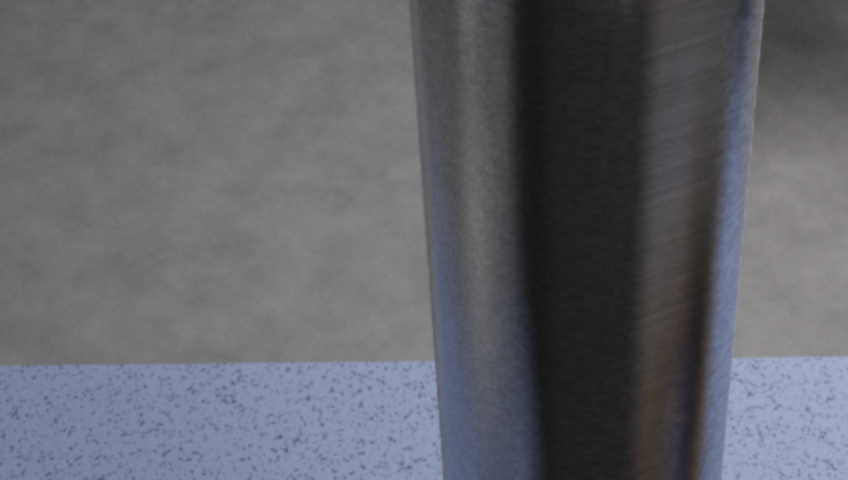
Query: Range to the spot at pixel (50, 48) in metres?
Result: ~2.35 m
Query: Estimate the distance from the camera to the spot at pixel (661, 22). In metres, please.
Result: ~0.25 m
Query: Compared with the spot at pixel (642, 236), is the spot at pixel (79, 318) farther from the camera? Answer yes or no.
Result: yes
